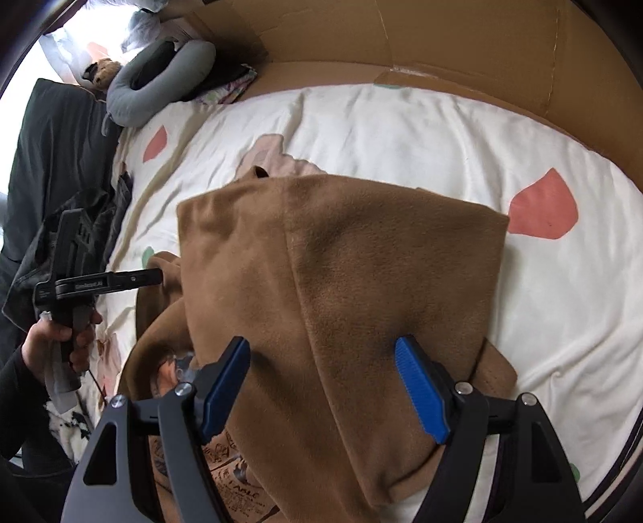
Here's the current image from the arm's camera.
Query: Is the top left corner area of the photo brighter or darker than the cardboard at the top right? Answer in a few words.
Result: Brighter
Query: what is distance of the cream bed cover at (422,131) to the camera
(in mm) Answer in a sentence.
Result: Looking through the camera, the cream bed cover at (422,131) is about 183 millimeters away.
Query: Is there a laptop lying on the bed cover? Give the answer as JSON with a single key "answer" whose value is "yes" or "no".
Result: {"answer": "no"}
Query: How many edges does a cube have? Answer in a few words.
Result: Twelve edges
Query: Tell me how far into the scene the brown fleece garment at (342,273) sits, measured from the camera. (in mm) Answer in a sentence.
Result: The brown fleece garment at (342,273) sits 112 millimeters from the camera.
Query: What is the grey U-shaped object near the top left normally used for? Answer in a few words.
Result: Supporting the neck while resting
